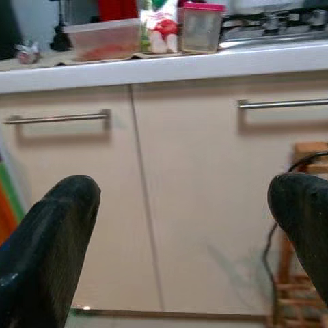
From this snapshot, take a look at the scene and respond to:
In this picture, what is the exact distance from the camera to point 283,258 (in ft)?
1.93

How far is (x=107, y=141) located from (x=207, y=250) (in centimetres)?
34.3

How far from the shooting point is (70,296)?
0.251ft

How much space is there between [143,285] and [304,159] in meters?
0.51

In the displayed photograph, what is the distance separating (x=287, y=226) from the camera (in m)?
0.09

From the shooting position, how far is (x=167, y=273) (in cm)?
70.3

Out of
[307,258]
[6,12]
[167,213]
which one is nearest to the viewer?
[307,258]

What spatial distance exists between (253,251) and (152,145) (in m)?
0.34

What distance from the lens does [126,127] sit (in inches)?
20.50

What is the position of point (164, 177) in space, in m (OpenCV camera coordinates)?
(-0.001, 0.029, 0.565)

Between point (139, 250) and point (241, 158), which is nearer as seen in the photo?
point (241, 158)

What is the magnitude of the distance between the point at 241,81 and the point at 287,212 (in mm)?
405

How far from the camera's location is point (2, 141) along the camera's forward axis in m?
0.55

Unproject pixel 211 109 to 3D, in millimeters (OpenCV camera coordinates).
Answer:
(83, -96, 488)

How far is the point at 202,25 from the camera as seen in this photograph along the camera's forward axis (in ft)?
1.43

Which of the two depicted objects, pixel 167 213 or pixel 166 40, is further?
pixel 167 213

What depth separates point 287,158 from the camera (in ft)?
1.69

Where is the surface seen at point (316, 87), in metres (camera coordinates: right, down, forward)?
(0.249, -0.124, 0.448)

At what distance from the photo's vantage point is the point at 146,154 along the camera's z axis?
54.4 cm

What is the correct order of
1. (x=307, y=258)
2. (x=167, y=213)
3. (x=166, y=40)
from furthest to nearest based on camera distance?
(x=167, y=213)
(x=166, y=40)
(x=307, y=258)

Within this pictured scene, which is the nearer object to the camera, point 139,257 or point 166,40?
point 166,40

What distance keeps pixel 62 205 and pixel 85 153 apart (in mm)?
499

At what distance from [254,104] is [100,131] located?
0.936 ft
